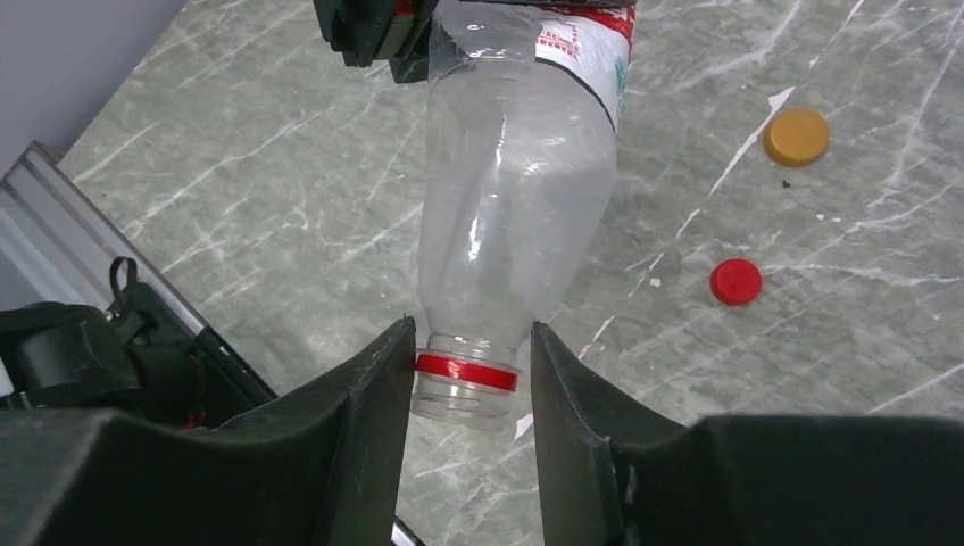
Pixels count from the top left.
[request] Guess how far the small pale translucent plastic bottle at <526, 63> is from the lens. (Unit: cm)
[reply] Approximately 14.2 cm.
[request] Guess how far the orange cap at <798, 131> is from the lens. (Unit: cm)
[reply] Approximately 34.4 cm.
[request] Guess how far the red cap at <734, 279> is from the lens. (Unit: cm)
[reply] Approximately 33.7 cm.
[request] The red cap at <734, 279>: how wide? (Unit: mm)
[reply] My estimate is 32 mm.
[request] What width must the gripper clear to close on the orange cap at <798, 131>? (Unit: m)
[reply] 0.043 m, roughly.
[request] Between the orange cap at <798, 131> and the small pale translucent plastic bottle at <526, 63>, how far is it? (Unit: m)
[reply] Best guess: 0.291 m.
